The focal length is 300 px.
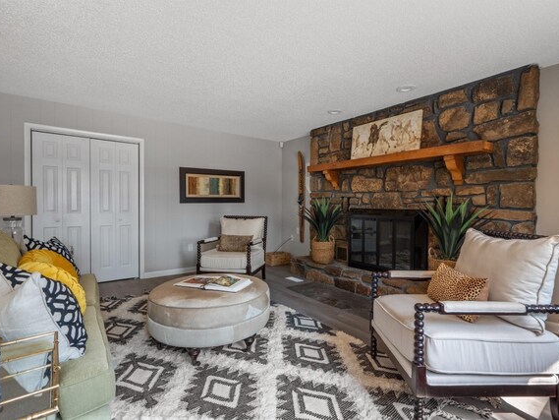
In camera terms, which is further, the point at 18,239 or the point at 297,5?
the point at 18,239

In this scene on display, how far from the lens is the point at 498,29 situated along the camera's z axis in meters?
2.07

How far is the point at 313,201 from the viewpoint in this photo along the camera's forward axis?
16.3ft

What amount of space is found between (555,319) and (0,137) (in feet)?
19.3

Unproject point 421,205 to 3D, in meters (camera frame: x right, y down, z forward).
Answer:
(1.66, -0.06, 3.48)

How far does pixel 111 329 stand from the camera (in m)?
2.66

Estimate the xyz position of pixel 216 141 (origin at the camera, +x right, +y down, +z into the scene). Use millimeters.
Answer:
(-1042, -1151, 5134)

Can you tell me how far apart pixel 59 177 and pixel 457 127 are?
471cm

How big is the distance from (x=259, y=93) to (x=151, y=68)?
1105 mm

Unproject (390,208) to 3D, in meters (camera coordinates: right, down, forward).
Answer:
(1.42, -0.03, 3.82)

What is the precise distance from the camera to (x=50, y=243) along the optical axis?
2.67 m

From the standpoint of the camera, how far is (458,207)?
3054 millimetres

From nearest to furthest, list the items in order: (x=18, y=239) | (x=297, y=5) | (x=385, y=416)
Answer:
(x=385, y=416) → (x=297, y=5) → (x=18, y=239)

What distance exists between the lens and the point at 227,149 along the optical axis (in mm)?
5257

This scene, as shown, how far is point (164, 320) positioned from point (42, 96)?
3242 mm

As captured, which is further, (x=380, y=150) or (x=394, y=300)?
(x=380, y=150)

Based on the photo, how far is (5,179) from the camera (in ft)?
11.8

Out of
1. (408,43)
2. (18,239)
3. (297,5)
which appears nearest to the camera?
(297,5)

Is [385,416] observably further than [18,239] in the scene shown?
No

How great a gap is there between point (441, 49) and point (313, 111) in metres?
1.82

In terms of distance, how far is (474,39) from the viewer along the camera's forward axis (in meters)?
2.22

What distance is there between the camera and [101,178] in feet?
13.8

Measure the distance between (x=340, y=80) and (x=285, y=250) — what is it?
3439 millimetres
